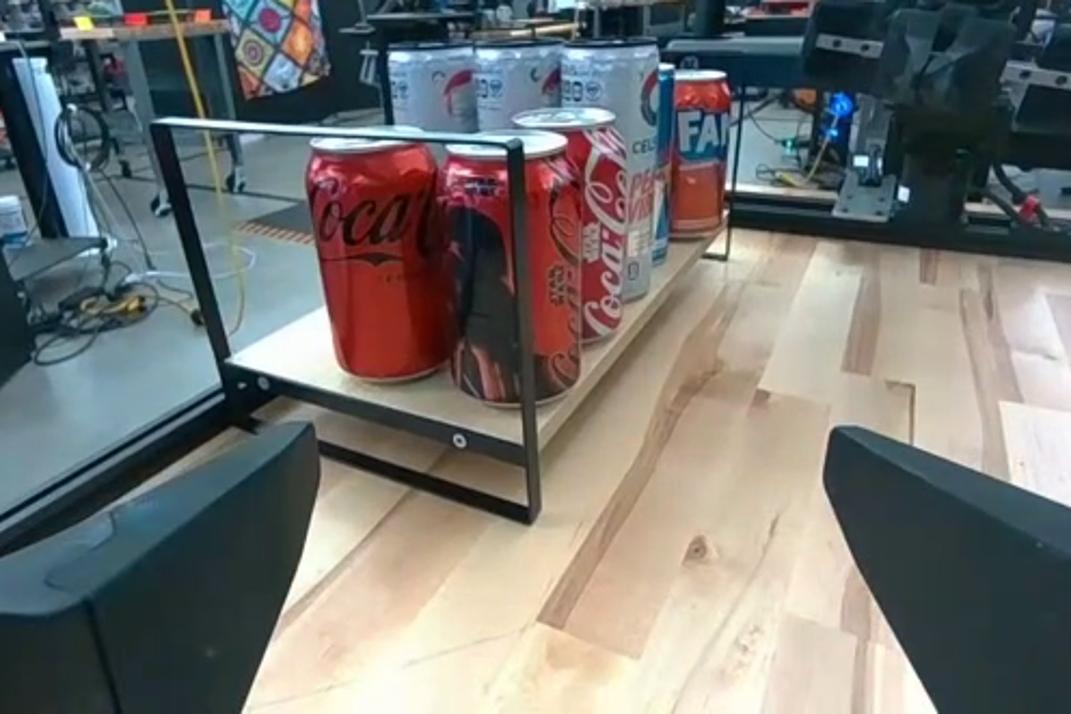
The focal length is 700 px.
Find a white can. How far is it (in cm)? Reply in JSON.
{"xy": [517, 65], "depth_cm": 41.1}
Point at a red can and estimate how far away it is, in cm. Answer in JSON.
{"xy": [473, 195], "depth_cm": 29.0}
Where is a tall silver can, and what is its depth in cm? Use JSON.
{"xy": [430, 65], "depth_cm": 43.3}
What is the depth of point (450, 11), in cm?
404.0
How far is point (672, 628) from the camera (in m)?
0.28
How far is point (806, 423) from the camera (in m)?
0.40
